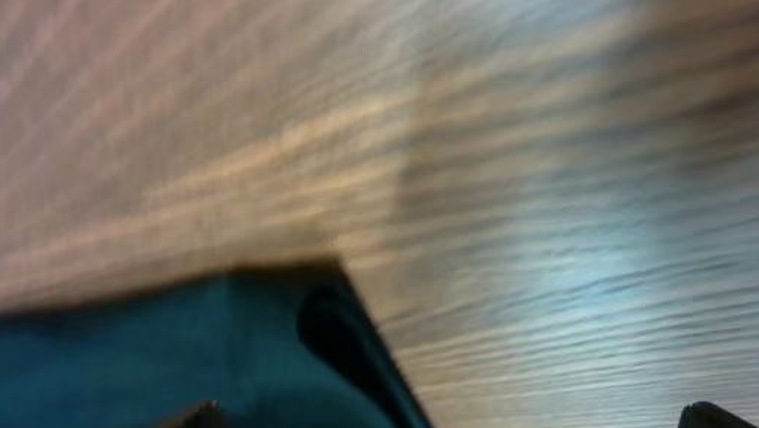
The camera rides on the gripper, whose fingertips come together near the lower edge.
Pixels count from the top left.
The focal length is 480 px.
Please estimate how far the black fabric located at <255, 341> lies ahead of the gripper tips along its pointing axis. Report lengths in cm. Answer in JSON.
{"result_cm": 10.1}

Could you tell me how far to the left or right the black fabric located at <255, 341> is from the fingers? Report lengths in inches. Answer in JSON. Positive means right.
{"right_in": -3.4}

